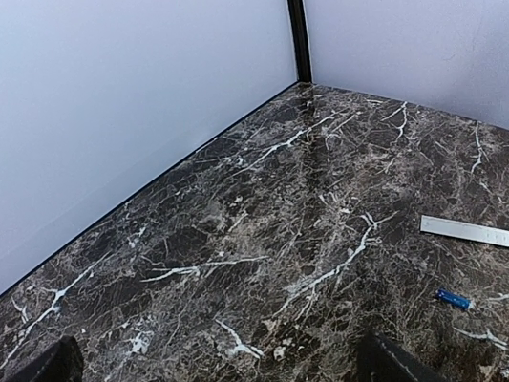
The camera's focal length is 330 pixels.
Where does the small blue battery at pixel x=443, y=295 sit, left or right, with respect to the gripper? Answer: Easy: right.
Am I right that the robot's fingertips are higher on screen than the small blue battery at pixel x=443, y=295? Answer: No.
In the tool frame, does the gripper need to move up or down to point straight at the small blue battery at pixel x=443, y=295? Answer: Move down.
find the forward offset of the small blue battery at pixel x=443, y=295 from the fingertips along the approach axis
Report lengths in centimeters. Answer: Something like 15.0 centimeters.
